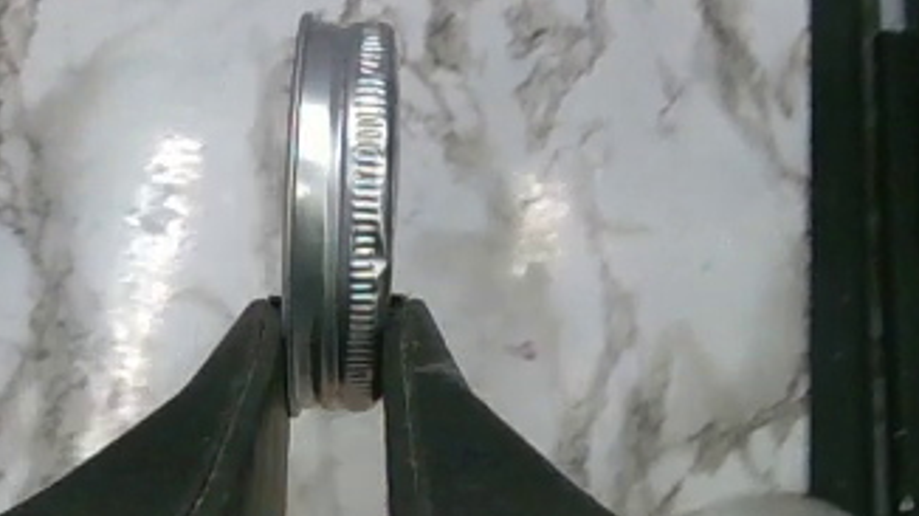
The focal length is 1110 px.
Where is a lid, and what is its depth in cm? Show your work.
Position in the image: (342, 215)
Edges: (330, 406), (347, 23)
Span in the image = sqrt((347 - 330)^2 + (406 - 23)^2) = 383 px
Real span: about 4.7 cm
Depth = focal length * real span / span in the image = 1110 * 4.7 / 383 = 13.6 cm
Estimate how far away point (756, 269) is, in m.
0.426
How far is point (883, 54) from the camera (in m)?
0.479
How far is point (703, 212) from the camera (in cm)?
43.1
